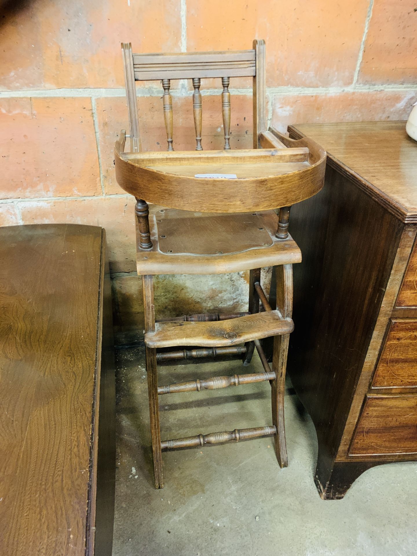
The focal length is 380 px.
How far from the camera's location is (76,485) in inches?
23.2

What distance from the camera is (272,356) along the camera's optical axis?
1615mm

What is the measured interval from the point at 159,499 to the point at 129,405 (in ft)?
1.21

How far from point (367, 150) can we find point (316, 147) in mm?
262

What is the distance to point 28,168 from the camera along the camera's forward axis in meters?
1.27

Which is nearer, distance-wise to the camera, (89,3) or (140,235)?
(140,235)

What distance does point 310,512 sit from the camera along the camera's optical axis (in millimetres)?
1117

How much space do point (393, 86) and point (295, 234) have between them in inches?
23.6

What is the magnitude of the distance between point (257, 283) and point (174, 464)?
2.16 ft

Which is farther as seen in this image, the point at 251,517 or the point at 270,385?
the point at 270,385

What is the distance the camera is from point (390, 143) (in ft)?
3.50

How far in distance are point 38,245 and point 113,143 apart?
415mm

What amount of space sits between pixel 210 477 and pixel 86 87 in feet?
4.17

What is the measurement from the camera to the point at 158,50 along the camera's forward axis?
1.17m

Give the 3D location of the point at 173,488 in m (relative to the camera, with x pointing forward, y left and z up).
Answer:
(1.18, 0.11, -0.64)

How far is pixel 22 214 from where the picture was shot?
1.35 meters

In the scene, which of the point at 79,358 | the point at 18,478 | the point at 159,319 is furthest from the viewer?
the point at 159,319

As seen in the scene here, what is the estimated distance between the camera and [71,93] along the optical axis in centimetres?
119

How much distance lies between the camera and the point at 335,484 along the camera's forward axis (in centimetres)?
111

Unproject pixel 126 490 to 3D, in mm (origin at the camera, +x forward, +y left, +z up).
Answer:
(1168, 249, -646)

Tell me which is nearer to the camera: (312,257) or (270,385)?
(312,257)

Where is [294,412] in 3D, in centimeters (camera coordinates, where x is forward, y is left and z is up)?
(143, -32, -50)

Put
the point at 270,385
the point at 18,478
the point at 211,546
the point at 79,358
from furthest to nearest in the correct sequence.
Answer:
the point at 270,385
the point at 211,546
the point at 79,358
the point at 18,478
